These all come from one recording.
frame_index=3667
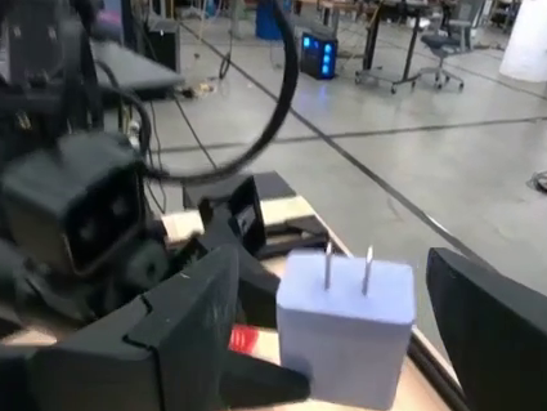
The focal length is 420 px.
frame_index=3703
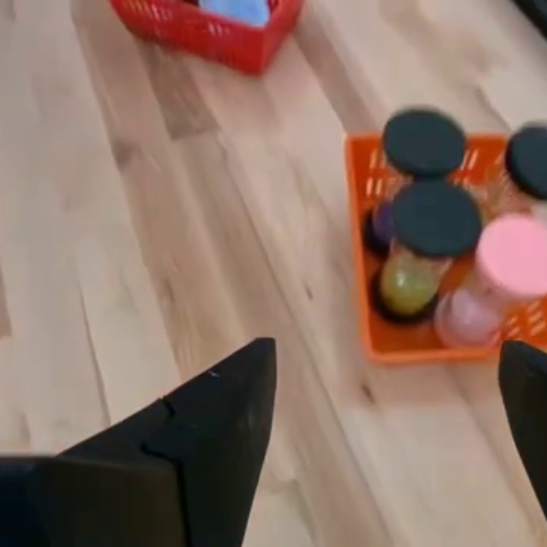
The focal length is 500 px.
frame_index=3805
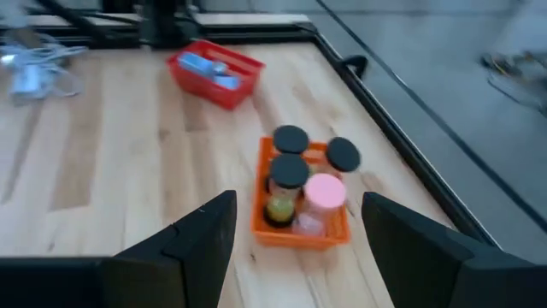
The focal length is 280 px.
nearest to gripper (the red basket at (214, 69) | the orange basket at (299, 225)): The orange basket
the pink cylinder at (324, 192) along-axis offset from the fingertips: 16.8 cm
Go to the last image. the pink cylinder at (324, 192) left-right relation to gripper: Right
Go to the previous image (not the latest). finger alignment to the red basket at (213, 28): 11.1 cm to the left, 10.2 cm up
